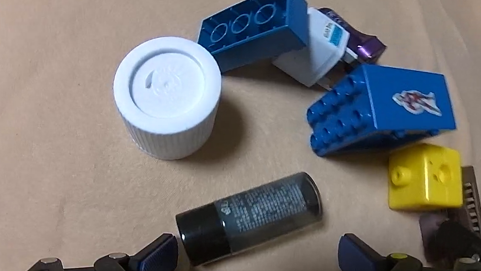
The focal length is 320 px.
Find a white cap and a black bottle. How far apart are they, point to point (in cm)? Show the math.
White cap: pixel (168, 97), depth ≈ 12.8 cm
Black bottle: pixel (249, 218), depth ≈ 14.1 cm
Offset in the image plane ≈ 6.2 cm
Depth offset = 14.1 - 12.8 = 1.3 cm
Straight-line distance = sqrt(offset in the image plane^2 + depth offset^2) = sqrt(6.2^2 + 1.3^2) = 6.3 cm
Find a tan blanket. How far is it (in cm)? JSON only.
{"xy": [47, 17], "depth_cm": 16.8}
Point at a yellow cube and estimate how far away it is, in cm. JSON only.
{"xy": [425, 178], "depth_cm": 16.1}
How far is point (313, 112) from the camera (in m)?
0.175
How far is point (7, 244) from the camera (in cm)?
13.7
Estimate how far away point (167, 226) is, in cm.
15.6
